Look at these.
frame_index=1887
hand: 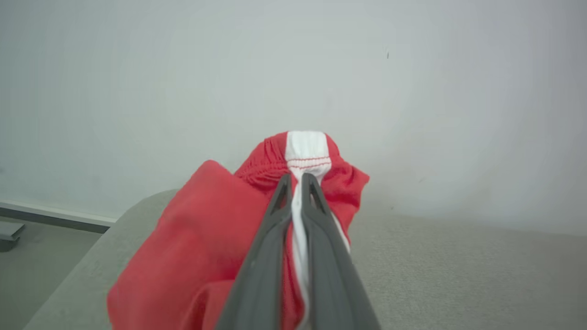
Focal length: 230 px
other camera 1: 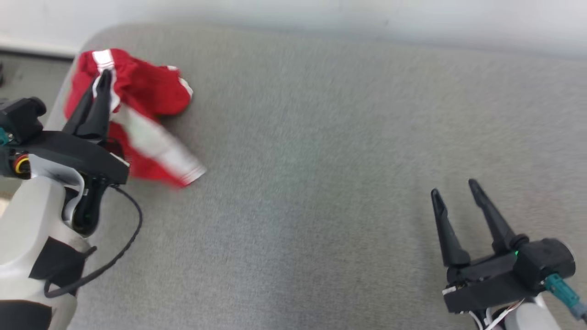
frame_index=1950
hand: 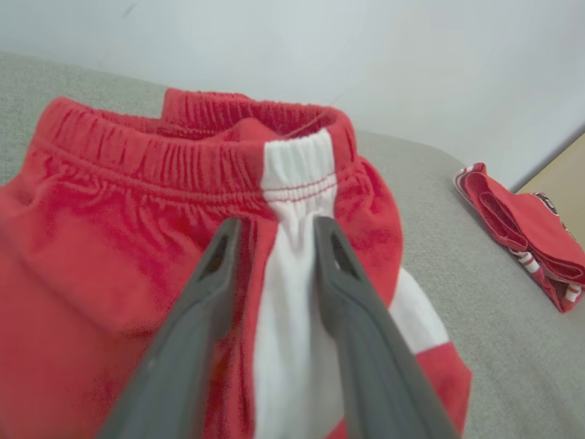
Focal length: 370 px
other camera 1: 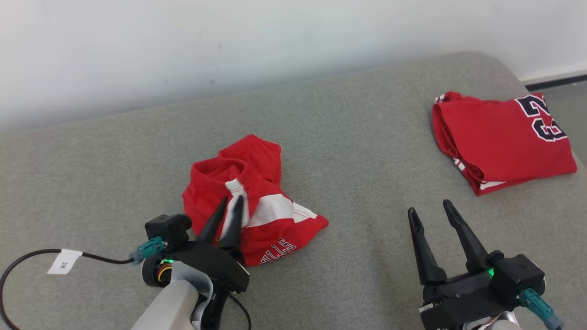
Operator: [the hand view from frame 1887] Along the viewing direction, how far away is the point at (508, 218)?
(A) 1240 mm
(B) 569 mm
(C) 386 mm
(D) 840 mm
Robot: B
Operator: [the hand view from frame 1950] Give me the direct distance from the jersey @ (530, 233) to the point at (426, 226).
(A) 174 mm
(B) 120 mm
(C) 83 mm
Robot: B
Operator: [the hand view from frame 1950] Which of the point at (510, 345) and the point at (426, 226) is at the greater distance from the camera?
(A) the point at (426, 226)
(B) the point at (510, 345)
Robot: A
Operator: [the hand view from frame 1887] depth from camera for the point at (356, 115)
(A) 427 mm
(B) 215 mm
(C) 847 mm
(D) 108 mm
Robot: A
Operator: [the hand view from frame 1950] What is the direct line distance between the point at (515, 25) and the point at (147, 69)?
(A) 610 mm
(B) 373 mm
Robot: A
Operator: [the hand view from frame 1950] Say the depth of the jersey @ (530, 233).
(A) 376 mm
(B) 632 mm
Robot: A
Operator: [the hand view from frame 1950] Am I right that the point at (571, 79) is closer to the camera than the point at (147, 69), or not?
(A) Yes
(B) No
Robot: B
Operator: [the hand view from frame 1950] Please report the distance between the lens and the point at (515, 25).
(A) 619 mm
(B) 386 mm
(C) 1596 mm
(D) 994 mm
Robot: A
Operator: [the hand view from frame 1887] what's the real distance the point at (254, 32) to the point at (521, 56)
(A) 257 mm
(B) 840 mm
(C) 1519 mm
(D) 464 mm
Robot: D
